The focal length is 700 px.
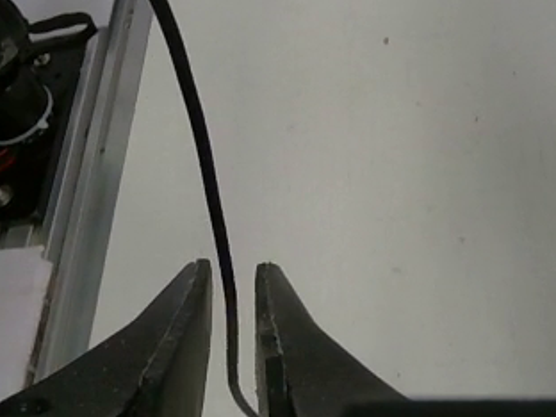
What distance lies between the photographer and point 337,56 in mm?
549

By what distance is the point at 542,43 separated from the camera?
50.4 centimetres

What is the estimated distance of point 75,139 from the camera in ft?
1.887

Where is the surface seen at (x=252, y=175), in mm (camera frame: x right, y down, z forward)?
(-19, -24, 505)

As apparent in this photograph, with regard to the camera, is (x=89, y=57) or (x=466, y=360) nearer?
(x=466, y=360)

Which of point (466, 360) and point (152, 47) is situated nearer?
point (466, 360)

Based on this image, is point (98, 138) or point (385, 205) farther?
point (98, 138)

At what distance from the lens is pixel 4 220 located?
0.537m

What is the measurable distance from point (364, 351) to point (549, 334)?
0.104 metres

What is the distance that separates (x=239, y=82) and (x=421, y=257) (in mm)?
217

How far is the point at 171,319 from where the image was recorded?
0.109 m

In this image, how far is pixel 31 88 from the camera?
550 mm

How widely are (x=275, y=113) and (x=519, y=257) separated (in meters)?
0.211

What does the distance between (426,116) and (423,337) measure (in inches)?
6.52

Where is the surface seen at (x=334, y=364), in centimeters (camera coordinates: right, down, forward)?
(0.7, 2.1, 9.3)

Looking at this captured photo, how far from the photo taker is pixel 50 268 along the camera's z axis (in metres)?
0.504

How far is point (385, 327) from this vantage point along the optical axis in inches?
16.38

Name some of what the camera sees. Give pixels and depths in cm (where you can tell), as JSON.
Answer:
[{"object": "metal rail", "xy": [93, 173], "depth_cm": 55.9}, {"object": "thin black cord", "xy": [189, 86]}]
